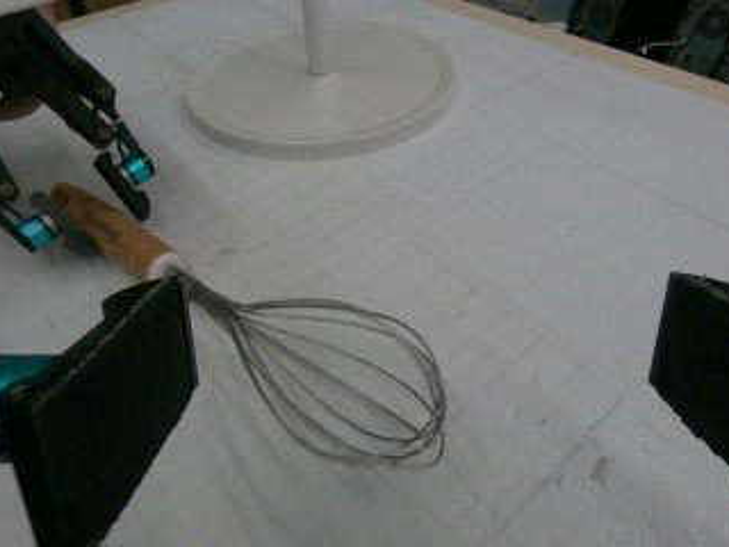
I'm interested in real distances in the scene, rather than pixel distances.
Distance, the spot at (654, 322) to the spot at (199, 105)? 32.0 centimetres
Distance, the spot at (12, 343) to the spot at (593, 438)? 25.5 centimetres
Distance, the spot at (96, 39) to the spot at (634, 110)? 49.1 centimetres
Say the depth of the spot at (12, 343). Approximately 23.0 centimetres.
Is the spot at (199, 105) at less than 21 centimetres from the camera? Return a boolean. False
